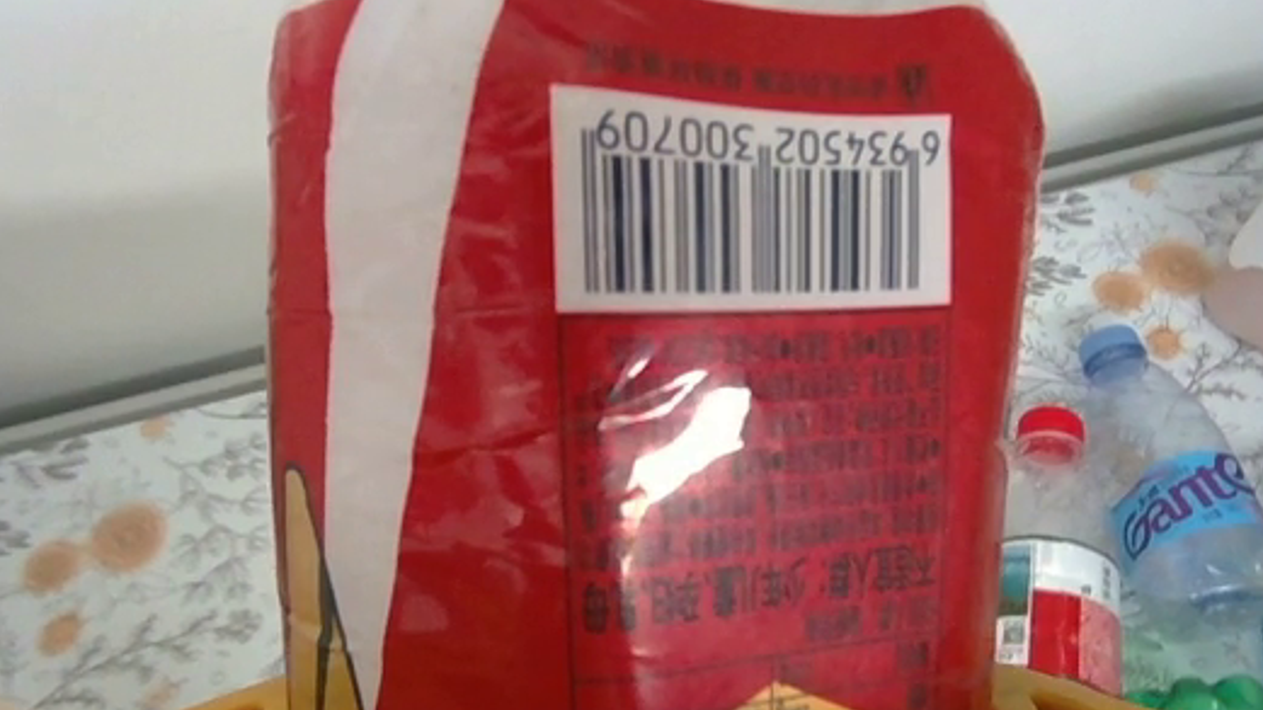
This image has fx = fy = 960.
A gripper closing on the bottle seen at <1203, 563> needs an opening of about 6 cm.
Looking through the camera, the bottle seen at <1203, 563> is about 41 cm away.
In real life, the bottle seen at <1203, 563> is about 16 cm long.
